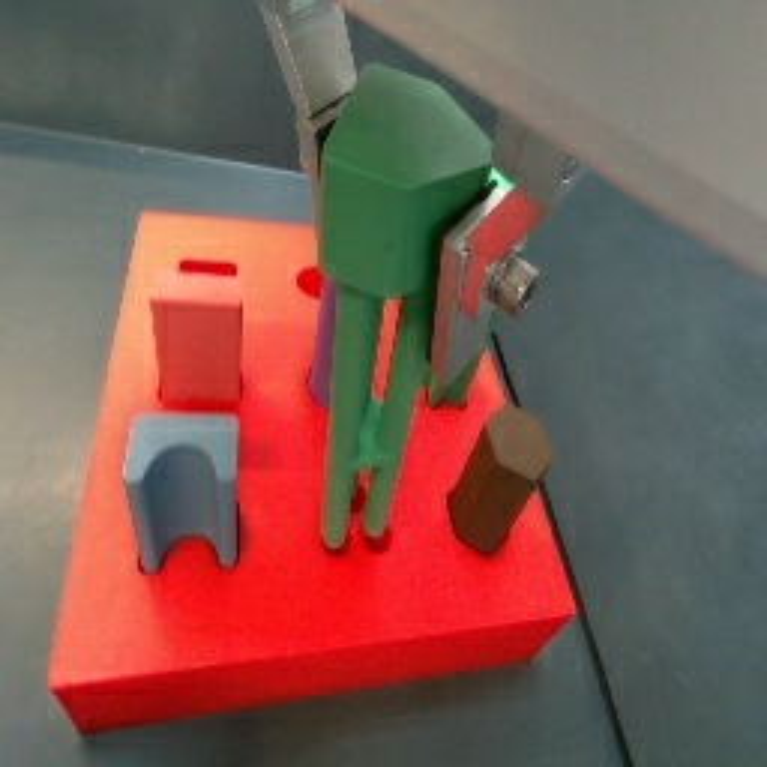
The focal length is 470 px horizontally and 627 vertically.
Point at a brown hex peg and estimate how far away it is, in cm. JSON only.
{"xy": [501, 480], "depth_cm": 20.6}
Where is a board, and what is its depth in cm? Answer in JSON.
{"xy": [286, 615], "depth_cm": 19.8}
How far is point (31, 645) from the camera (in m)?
0.21
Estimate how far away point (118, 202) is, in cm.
39.2
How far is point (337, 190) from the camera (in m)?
0.12
